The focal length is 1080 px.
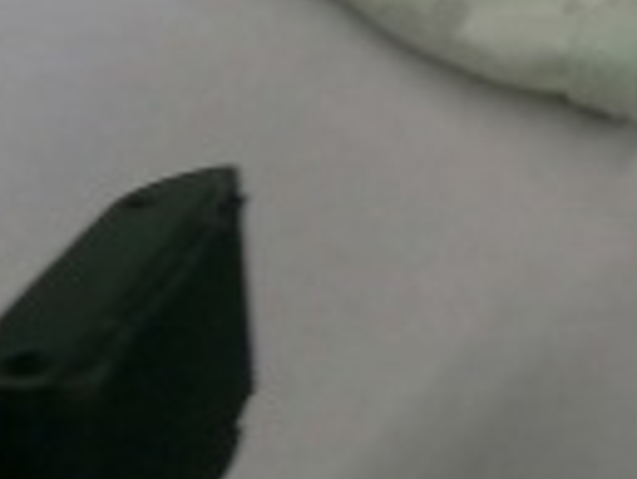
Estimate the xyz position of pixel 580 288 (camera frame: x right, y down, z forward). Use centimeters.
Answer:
(3.7, 0.7, 14.9)

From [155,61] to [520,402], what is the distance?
8.2 centimetres

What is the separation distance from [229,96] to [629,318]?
0.236 ft

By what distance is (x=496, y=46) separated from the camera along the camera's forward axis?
16.3 centimetres

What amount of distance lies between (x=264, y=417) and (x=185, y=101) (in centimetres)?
5.6

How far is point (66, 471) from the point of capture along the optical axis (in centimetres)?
7.0

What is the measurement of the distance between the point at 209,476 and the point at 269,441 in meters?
0.053

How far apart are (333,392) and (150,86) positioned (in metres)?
0.061

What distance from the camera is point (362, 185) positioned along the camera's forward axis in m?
0.162

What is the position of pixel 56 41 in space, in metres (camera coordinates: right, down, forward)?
(-0.042, -0.033, 0.184)

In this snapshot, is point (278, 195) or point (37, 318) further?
point (278, 195)

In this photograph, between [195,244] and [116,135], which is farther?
[116,135]

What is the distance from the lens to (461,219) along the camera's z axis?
15.7 centimetres

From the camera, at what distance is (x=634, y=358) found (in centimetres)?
14.3

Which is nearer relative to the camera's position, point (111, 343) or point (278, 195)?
point (111, 343)

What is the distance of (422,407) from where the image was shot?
5.63 inches

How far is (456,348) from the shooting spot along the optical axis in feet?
0.482

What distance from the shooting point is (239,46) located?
0.588 ft

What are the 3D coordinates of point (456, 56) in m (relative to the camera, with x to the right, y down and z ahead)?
(0.022, -0.029, 0.168)

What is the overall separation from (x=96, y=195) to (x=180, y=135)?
0.015 metres

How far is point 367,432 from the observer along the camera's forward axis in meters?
0.142
